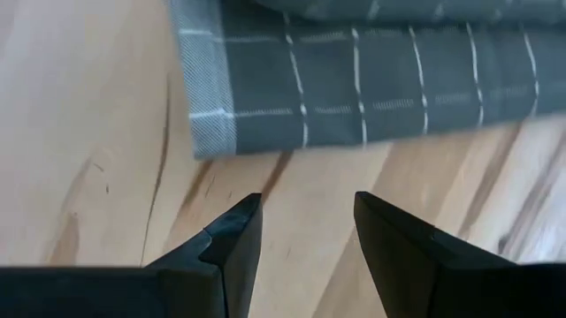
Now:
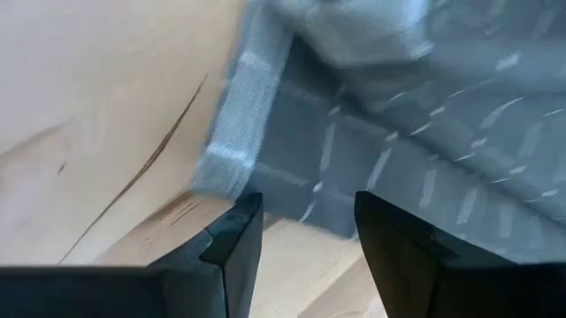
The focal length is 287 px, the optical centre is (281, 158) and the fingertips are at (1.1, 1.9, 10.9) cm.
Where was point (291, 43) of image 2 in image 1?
[220, 4]
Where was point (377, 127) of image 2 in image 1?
[335, 34]
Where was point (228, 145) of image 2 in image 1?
[205, 109]
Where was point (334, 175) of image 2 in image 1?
[316, 92]
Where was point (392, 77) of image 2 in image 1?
out of view
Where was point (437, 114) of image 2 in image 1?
out of view
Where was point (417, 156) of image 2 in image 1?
[394, 39]
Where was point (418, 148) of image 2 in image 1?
[389, 31]
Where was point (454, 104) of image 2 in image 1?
out of view
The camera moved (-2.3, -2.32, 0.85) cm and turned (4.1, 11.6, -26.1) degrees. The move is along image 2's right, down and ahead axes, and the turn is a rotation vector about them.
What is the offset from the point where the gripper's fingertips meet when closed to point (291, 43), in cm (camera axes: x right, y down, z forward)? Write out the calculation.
Same point in image 1: (220, 4)
Lens distortion: small
Corrected for the turn = (220, 4) rotated by (-4.1, -11.6, 26.1) degrees = (233, 0)
Shift in x = 233 - 291 = -58 px
Pixels from centre = 233 - 281 = -48 px
Depth = (focal length * move right - pixels from centre * move ahead) / shift = (287 * (-2.3) - (-48) * 0.85) / (-58) = (-660.1 - (-40.8)) / (-58) = -619.3 / (-58) = 10.7 cm
Right of the camera = (x - centre x) * depth / focal length = (291 - 281) * 10.7 / 287 = 0.4 cm
Down from the camera = (y - centre y) * depth / focal length = (43 - 158) * 10.7 / 287 = -4.3 cm
Offset = (right, down, depth) - fingertips = (0.4, -4.3, 10.7) - (1.1, 1.9, 10.9) = (-0.7, -6.2, -0.2) cm
If I closed now, would that point be between the fingertips? no
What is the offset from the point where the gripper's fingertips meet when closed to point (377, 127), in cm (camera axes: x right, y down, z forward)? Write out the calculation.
Same point in image 1: (335, 34)
Lens distortion: small
Corrected for the turn = (335, 34) rotated by (-4.1, -11.6, 26.1) degrees = (319, 82)
Shift in x = 319 - 377 = -58 px
Pixels from centre = 319 - 281 = 38 px
Depth = (focal length * move right - pixels from centre * move ahead) / shift = (287 * (-2.3) - 38 * 0.85) / (-58) = (-660.1 - 32.3) / (-58) = -692.4 / (-58) = 11.9 cm
Right of the camera = (x - centre x) * depth / focal length = (377 - 281) * 11.9 / 287 = 4.0 cm
Down from the camera = (y - centre y) * depth / focal length = (127 - 158) * 11.9 / 287 = -1.3 cm
Offset = (right, down, depth) - fingertips = (4.0, -1.3, 11.9) - (1.1, 1.9, 10.9) = (2.9, -3.2, 1.0) cm
If I closed now, would that point be between the fingertips? no
